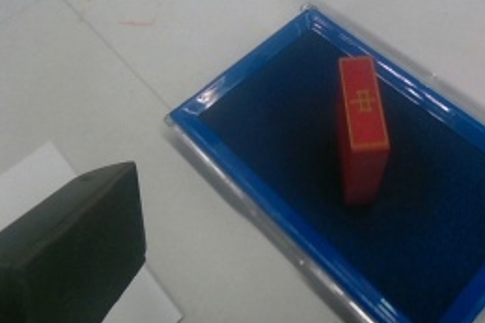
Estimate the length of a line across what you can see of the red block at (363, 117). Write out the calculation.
Actual span ≈ 5.0 cm
Edges: (363, 56), (363, 204)
Span in the image = 204 - 56 = 148 px
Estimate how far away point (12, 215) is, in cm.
16.6
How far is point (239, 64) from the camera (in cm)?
17.5
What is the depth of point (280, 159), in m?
0.154
